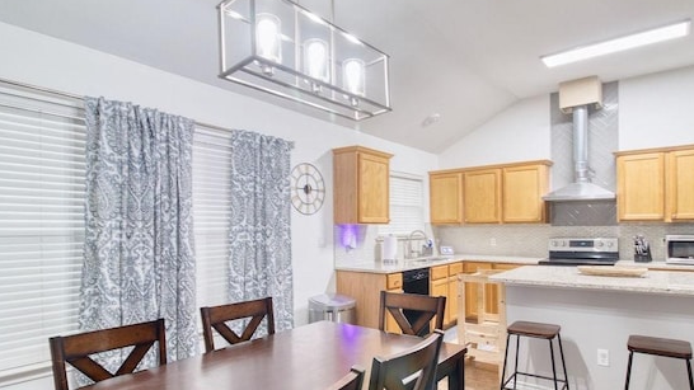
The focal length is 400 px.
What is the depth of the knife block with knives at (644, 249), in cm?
491.0
